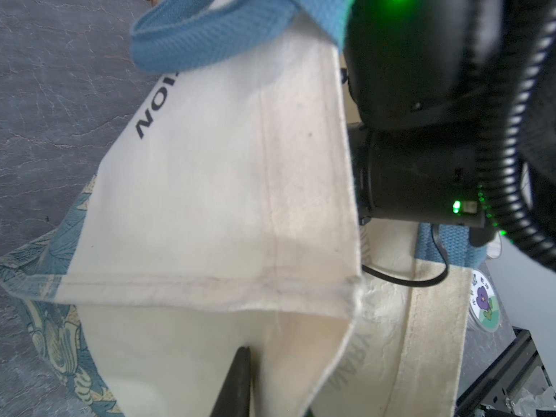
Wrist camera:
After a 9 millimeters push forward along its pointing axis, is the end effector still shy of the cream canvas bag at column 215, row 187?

Yes.

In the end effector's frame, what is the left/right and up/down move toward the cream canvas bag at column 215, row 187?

It's 0.6 inches left and 2.3 inches up.

